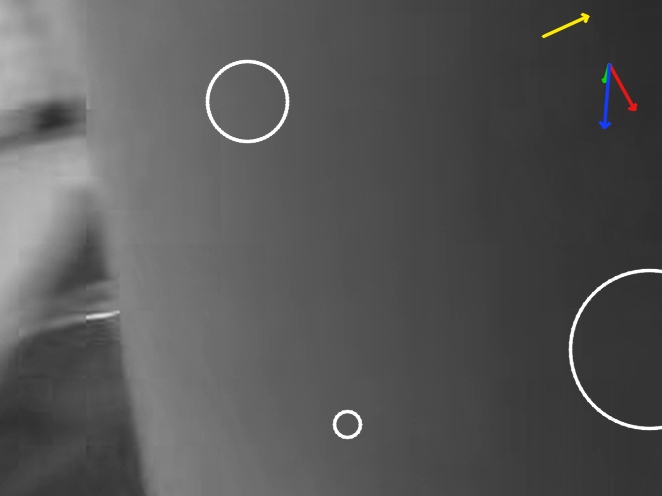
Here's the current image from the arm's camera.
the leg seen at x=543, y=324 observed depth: 4.7 cm.
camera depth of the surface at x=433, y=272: 4.7 cm.
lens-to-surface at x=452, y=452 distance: 4.9 cm.
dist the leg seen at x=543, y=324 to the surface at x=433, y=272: 0.7 cm.
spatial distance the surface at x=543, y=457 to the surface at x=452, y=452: 0.5 cm.
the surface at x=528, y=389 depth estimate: 4.8 cm.
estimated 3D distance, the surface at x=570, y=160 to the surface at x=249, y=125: 1.8 cm.
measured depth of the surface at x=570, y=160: 4.5 cm.
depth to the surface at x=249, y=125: 4.9 cm.
